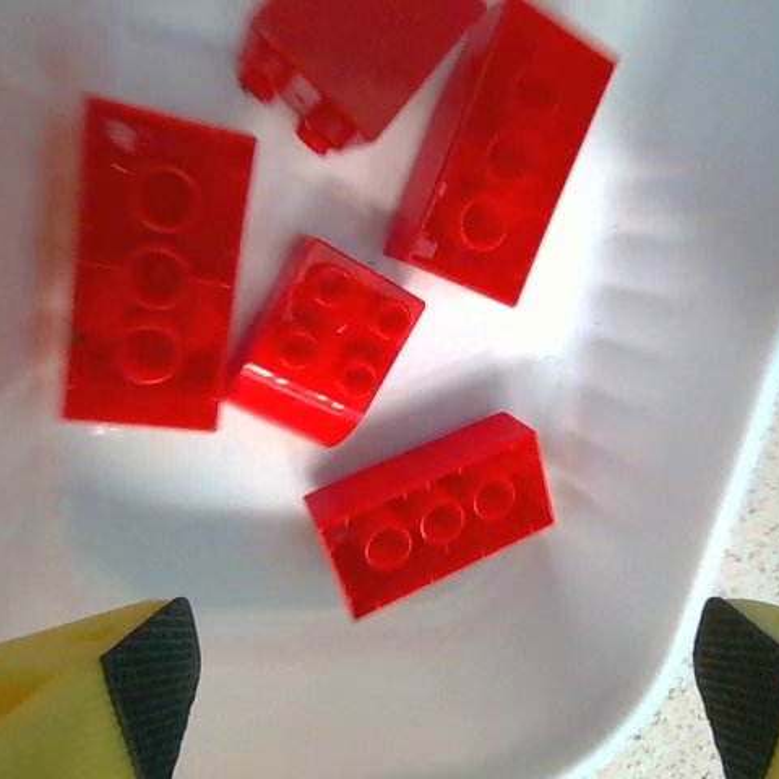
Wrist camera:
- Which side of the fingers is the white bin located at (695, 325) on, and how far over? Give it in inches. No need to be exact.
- Right 3 inches
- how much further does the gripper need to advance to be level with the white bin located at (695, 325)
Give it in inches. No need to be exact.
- Approximately 4 inches
